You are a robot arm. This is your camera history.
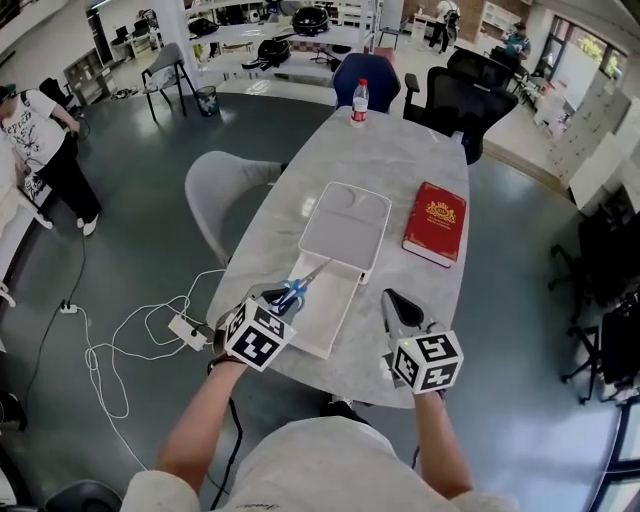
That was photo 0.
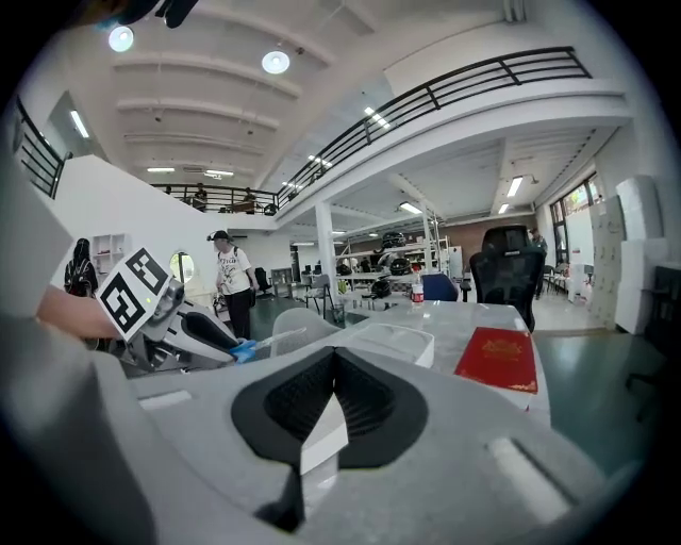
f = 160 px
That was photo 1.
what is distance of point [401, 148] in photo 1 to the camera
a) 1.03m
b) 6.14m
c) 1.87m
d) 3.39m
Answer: c)
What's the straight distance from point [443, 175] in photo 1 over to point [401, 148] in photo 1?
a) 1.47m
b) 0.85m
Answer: a)
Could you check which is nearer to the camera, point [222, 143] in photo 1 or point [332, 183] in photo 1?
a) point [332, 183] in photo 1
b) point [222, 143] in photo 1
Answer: a)
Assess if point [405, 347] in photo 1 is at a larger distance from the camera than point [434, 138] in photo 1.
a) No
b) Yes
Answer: a)
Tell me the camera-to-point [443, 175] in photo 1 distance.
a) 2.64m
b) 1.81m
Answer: a)
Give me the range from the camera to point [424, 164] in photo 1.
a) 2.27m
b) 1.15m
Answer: a)
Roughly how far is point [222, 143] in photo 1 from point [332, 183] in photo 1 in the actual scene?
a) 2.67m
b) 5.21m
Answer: b)
